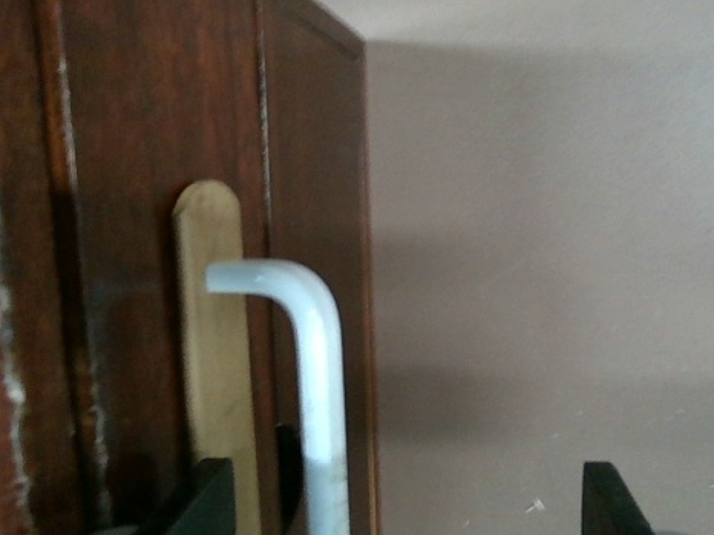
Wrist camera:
<question>Lateral offset direction of the handle seen at (284, 282) relative to the TCP: left or right?
A. left
B. right</question>
<answer>A</answer>
<question>wrist view, fingers at the handle seen at (284, 282), up or down?
A. up
B. down</question>
<answer>A</answer>
